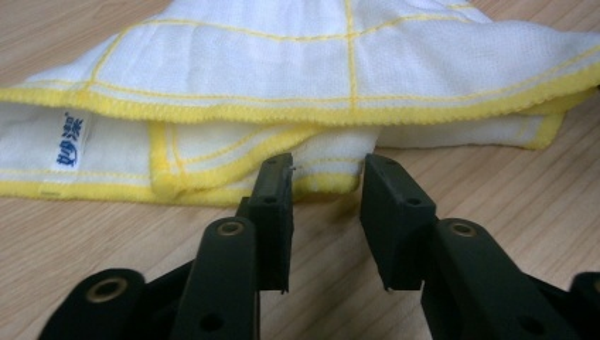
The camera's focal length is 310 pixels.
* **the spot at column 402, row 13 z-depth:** 112 millimetres
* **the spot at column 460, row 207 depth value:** 109 millimetres
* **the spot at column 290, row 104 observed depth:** 107 millimetres
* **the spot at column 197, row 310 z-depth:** 50 millimetres
